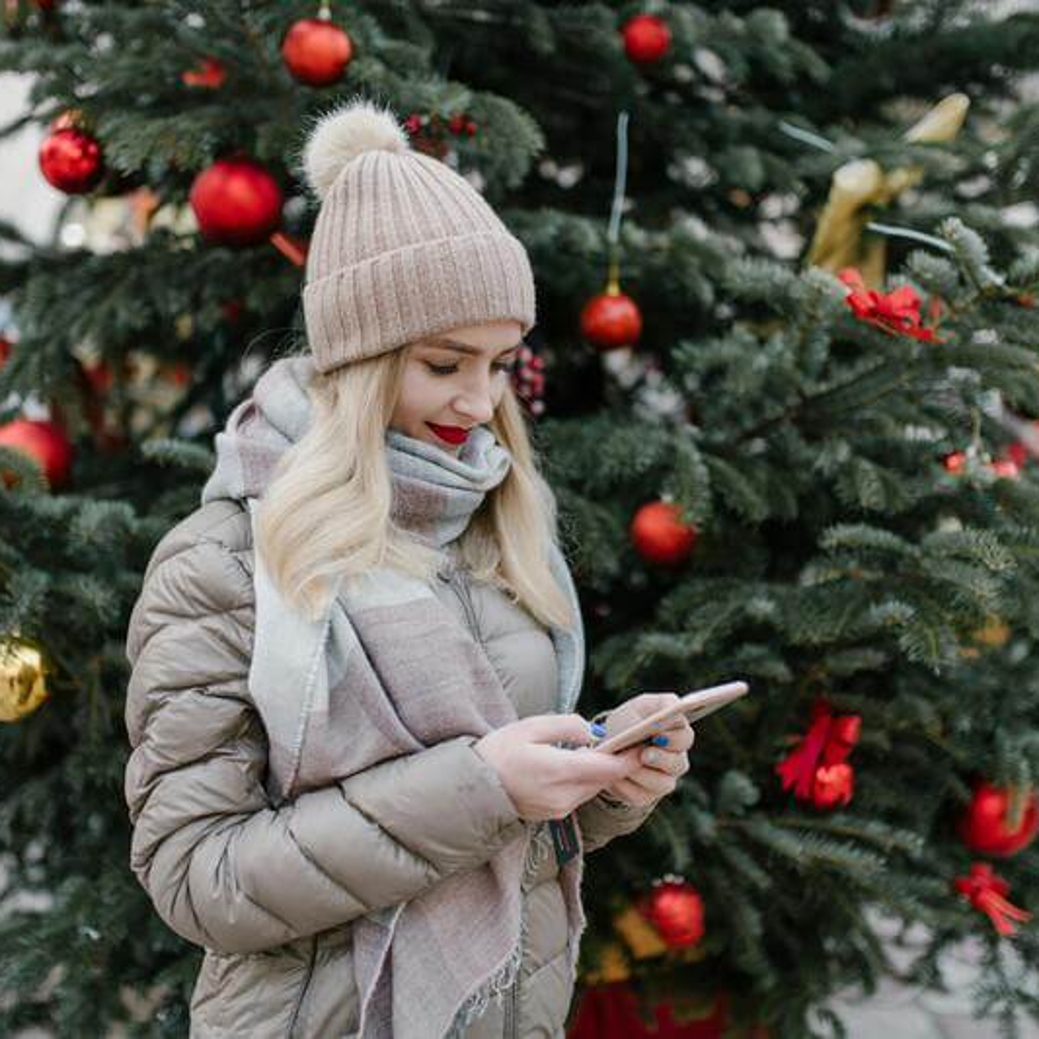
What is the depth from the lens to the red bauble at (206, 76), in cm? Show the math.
Opposite edges: (181, 75), (226, 75)
True size across the view ~ 8.0 cm
Size in pixels = 226 - 181 = 45 px
Focal length ~ 1280 px
Distance = focal length * true size / size in pixels = 1280 * 8.0 / 45 = 227.6 cm
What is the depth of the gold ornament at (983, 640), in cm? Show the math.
Opposite edges: (960, 651), (1011, 631)
True size across the view ~ 10.6 cm
Size in pixels = sqrt((1011 - 960)**2 + (651 - 631)**2) = 55 px
Distance = focal length * true size / size in pixels = 1280 * 10.6 / 55 = 246.7 cm
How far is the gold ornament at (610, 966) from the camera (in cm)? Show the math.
Opposite edges: (584, 973), (631, 973)
True size across the view ~ 9.3 cm
Size in pixels = 631 - 584 = 47 px
Distance = focal length * true size / size in pixels = 1280 * 9.3 / 47 = 253.3 cm
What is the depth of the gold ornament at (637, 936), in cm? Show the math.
Opposite edges: (622, 910), (655, 957)
True size across the view ~ 11.1 cm
Size in pixels = sqrt((655 - 622)**2 + (957 - 910)**2) = 57 px
Distance = focal length * true size / size in pixels = 1280 * 11.1 / 57 = 249.3 cm
